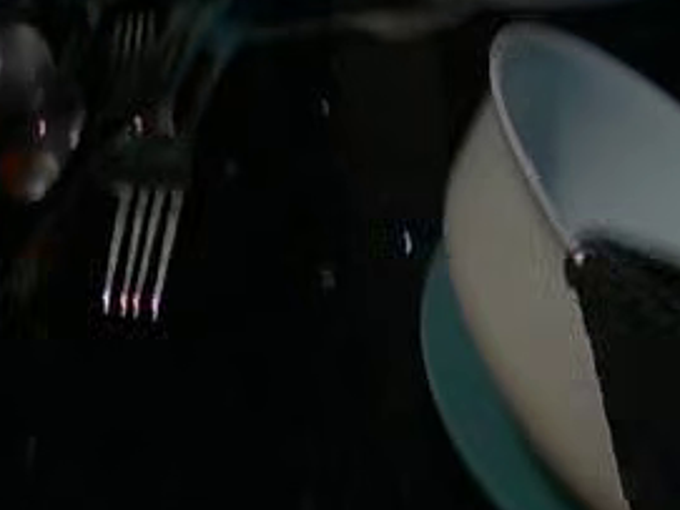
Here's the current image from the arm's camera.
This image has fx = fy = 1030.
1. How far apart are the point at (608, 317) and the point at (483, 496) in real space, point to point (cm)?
Roughly 21.4 cm.
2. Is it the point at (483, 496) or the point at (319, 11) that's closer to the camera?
The point at (483, 496).
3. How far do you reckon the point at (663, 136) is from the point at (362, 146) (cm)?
Roughly 13.9 cm.
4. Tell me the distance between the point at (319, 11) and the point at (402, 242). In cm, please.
Roughly 17.7 cm.
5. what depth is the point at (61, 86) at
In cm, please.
Roughly 46.0 cm.
